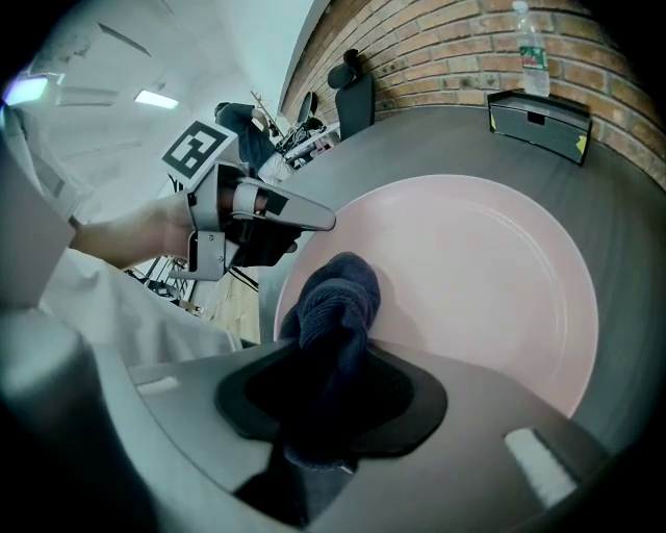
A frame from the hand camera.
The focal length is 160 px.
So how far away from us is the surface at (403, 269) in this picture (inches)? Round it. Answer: roughly 5 inches
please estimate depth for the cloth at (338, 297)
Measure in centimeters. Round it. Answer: roughly 9 centimeters
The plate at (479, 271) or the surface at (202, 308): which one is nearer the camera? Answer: the plate at (479, 271)
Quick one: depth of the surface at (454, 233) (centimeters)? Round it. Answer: roughly 13 centimeters
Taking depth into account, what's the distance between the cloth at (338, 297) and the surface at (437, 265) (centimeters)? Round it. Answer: roughly 9 centimeters
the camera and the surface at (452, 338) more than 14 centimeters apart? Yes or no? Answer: no
